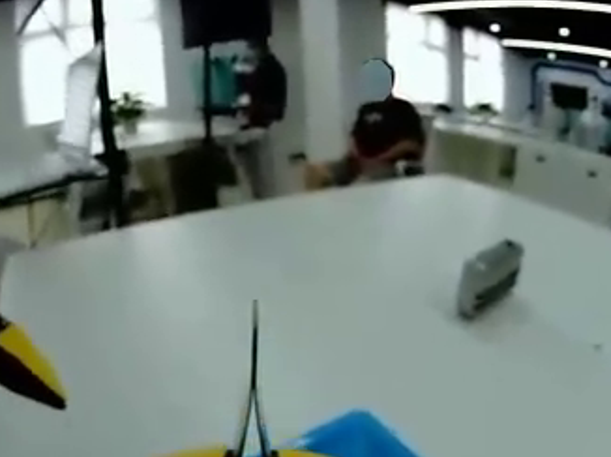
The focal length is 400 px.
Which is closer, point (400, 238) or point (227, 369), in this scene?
point (227, 369)

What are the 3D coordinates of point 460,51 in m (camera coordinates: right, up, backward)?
(2.423, 2.687, -5.312)

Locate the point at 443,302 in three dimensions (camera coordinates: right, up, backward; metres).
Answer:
(0.172, -0.088, -0.464)

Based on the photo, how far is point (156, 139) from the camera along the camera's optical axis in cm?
211.2

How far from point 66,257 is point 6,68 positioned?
12.153 feet

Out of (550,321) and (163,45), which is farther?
(163,45)

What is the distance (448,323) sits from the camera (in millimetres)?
421

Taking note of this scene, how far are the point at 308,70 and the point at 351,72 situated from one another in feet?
1.768

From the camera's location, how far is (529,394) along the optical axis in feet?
0.994

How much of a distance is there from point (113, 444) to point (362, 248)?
46.3 cm

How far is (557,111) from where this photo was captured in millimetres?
4192

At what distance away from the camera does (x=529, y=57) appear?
224.12 inches

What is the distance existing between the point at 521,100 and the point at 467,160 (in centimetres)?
388.1

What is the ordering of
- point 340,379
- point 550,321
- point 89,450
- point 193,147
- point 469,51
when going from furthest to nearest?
point 469,51, point 193,147, point 550,321, point 340,379, point 89,450

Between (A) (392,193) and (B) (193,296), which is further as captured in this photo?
(A) (392,193)

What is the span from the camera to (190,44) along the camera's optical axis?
5.810ft

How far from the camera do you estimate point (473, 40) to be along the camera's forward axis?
533.8 centimetres

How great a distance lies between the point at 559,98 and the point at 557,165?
2.923 meters

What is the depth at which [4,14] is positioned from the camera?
8.574ft

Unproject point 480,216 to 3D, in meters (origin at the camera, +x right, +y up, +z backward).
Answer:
(0.380, 0.030, -0.800)

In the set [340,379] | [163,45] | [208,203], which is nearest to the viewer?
[340,379]

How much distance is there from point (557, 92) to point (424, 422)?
5340 mm

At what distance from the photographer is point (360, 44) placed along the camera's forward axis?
3.684 meters
